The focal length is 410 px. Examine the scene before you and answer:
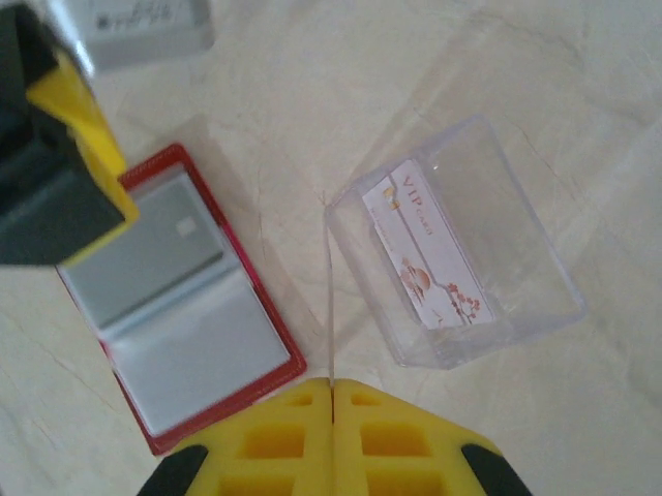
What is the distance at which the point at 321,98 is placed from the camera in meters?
0.25

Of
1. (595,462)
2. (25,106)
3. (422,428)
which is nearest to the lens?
(422,428)

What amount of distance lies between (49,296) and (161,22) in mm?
208

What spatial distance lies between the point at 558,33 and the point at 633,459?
0.841 feet

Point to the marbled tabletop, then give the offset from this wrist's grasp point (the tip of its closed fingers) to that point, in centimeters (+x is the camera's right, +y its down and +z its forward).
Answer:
[579,93], offset (15.3, -13.0, 15.3)

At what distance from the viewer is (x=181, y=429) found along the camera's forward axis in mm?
233

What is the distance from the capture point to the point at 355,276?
243mm

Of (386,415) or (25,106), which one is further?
(25,106)

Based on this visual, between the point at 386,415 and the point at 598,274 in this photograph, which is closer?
the point at 386,415

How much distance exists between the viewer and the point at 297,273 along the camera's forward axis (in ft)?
0.80

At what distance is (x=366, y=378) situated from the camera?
0.24m

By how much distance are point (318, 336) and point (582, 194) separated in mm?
180

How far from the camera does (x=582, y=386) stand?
9.23 inches

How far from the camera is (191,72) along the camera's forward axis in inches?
10.05

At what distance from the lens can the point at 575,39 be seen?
0.25 metres

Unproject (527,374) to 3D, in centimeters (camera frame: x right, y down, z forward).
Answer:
(11.7, 7.3, 23.6)

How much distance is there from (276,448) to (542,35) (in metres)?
0.28

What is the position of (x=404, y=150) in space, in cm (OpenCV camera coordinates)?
(4.8, -6.0, 24.7)
